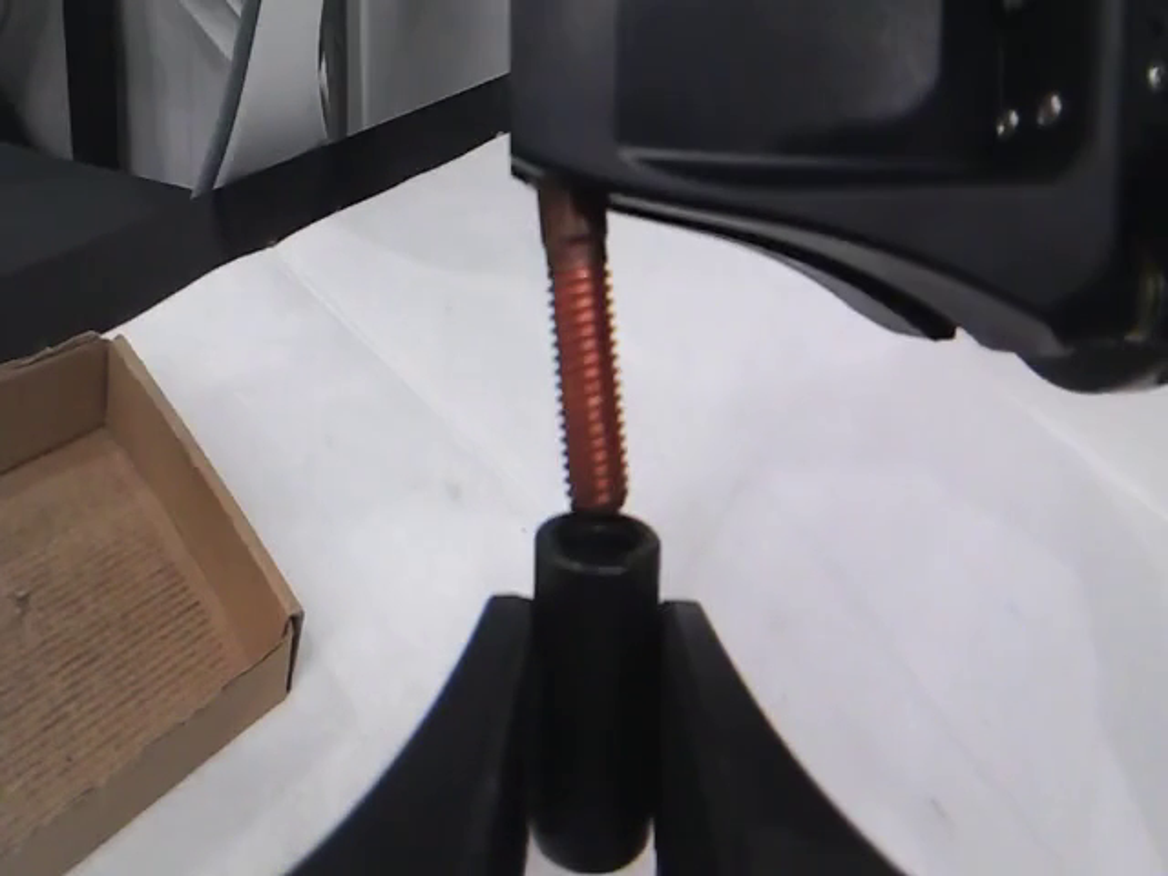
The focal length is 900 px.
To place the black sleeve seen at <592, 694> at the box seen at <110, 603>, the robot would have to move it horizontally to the left in the image.
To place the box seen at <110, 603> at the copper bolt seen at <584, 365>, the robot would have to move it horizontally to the right in the image.
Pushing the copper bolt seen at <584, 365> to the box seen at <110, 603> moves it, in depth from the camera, farther
